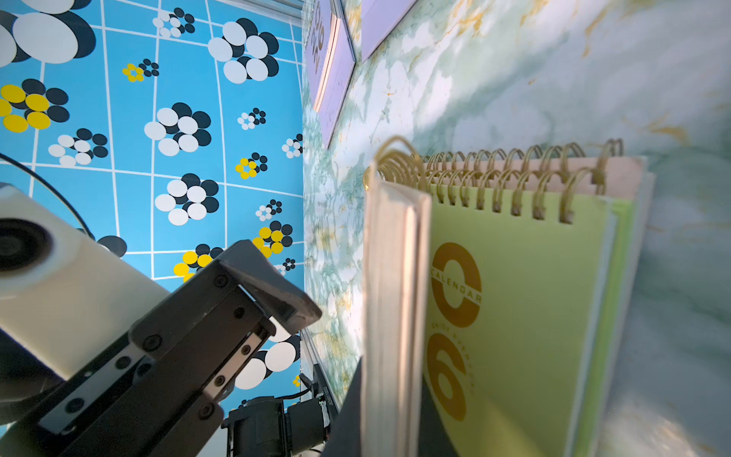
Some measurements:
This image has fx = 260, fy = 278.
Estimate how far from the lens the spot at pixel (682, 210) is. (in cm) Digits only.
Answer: 7.4
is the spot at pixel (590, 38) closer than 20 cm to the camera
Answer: yes
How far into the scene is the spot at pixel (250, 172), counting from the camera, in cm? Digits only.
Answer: 62.0
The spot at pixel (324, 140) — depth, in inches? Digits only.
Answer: 16.0
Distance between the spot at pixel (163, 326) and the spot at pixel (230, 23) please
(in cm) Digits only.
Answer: 68.3
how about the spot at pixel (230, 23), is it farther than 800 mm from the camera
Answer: no
